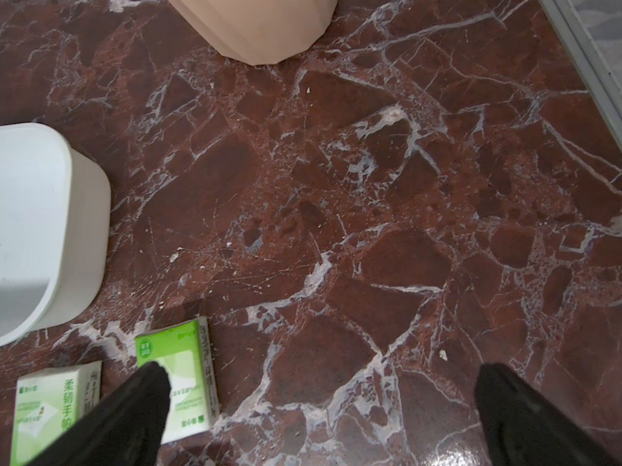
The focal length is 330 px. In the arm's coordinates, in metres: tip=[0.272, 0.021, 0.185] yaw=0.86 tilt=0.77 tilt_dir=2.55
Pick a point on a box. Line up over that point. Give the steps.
Box: at (176, 347)
Where the gripper would land: (349, 324)
Offset right in the picture ≈ -0.132 m
Offset up in the picture ≈ -0.016 m
Picture right, in the arm's axes = (cos(yaw), sin(yaw)) = (cos(0.86), sin(0.86)) = (0.652, 0.758)
Picture up, in the arm's axes = (-sin(yaw), cos(yaw)) = (-0.758, 0.652)
Move = offset right × picture right + offset up × picture up = -0.132 × (0.652, 0.758) + (-0.016) × (-0.758, 0.652) = (-0.074, -0.110) m
Goal = tip + move = (0.272, 0.021) + (-0.074, -0.110) = (0.198, -0.089) m
Length of the move = √((-0.074)² + (-0.110)²) = 0.133 m
Already lined up (within 0.02 m)? 0.133 ≥ 0.02, so no
